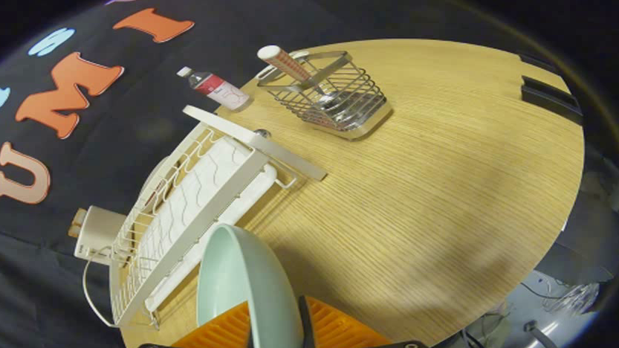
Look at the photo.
For this image, determine the depth of the wooden worktop near (423,200). Answer in inches. A rough figure will do. Number only. Answer: 8
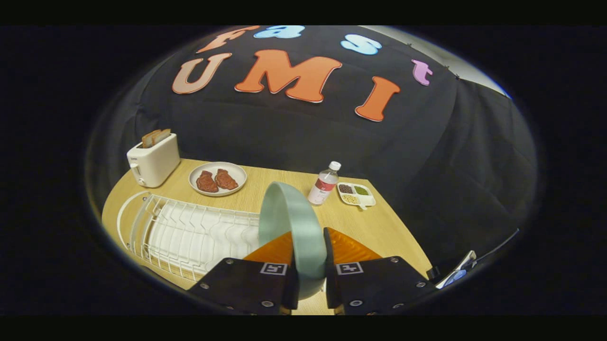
For this image, determine the depth of the wooden table near (379,227). Answer in inches. A rough figure will do. Number only. Answer: 18
